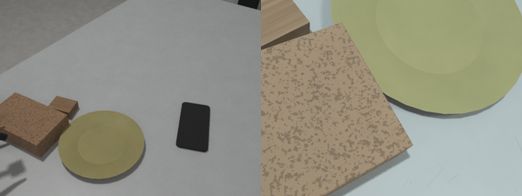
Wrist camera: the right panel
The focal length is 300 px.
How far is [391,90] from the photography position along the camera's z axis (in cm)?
24.9

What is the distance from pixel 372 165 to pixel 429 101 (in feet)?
0.29

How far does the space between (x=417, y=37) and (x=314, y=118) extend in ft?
0.46

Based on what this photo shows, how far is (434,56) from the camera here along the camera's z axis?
0.28 metres

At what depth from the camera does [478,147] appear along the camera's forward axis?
0.27 m

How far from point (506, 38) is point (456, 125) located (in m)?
0.11

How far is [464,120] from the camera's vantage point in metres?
0.27

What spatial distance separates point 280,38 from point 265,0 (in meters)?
0.04

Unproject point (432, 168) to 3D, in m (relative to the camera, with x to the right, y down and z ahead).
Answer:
(0.034, 0.058, 0.248)

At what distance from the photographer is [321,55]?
210 mm

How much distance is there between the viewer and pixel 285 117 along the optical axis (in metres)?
0.19

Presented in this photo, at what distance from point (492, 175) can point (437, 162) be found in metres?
0.05

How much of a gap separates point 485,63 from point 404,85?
0.09m

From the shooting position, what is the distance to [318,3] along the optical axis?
0.28m

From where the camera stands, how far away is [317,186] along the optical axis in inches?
7.00

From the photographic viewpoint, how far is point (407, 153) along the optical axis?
0.812ft

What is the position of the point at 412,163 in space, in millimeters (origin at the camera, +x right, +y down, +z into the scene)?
(17, 54, 245)

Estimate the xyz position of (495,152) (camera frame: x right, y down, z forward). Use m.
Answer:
(0.093, 0.049, 0.268)
